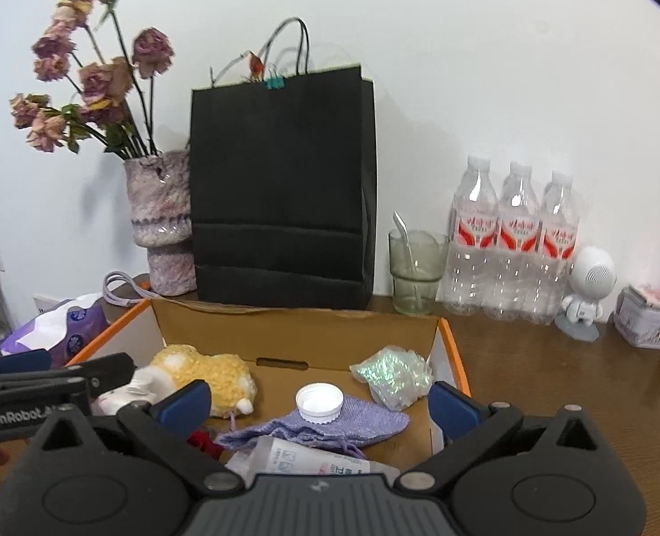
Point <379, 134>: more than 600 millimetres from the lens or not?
No
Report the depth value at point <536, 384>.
Point <536, 384> sits about 30.6 centimetres away.
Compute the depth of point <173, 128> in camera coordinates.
I'd estimate 53.3 centimetres.
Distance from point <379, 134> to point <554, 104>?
Around 27.4 centimetres, point to point.
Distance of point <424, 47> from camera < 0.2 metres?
No
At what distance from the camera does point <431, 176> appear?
The camera is 45.9 centimetres from point <431, 176>.
